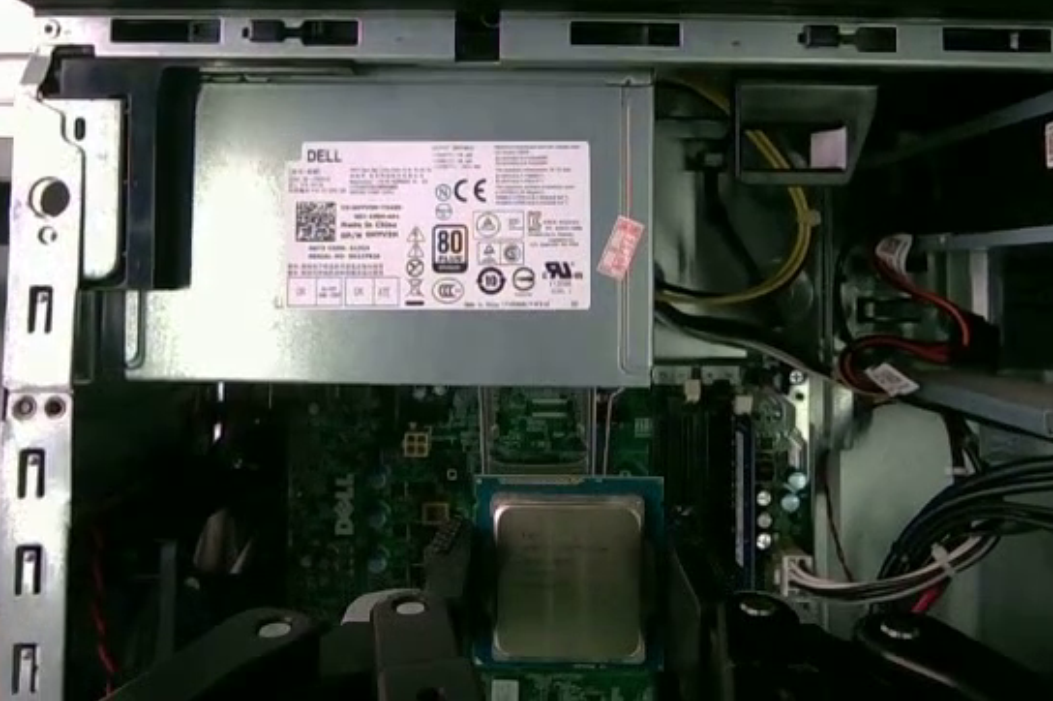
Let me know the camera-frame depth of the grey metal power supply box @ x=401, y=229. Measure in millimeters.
About 193 mm

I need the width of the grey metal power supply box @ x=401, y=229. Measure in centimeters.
About 7.8 cm

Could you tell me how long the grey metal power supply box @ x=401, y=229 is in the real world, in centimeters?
About 11.1 cm

